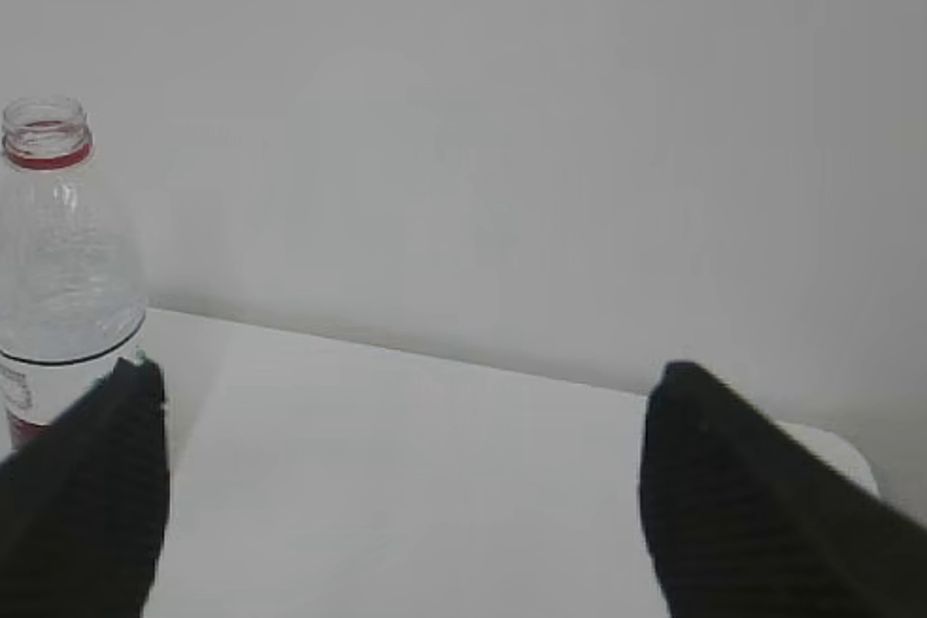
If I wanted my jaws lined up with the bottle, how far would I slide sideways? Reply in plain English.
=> Looks like 0.132 m to the left.
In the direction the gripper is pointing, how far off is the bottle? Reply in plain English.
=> 0.231 m in the pointing direction.
